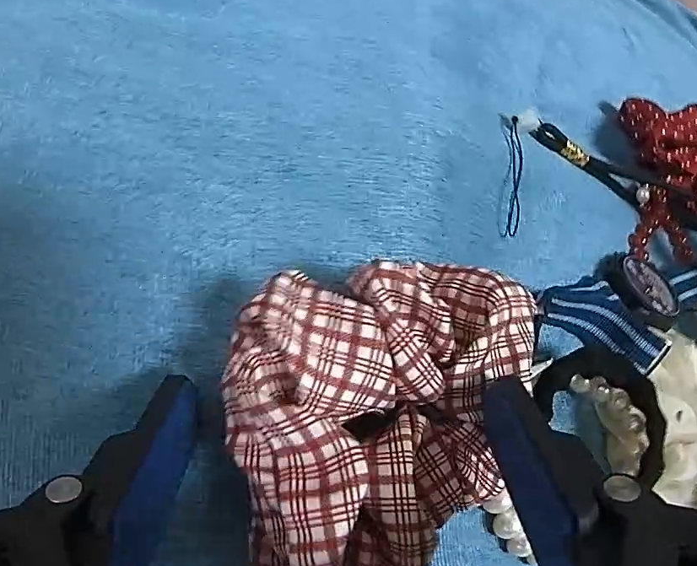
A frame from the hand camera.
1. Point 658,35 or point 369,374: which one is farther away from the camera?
point 658,35
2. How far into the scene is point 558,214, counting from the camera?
197 mm
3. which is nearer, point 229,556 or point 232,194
point 229,556
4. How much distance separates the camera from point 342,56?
180 mm
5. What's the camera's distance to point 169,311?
122 mm
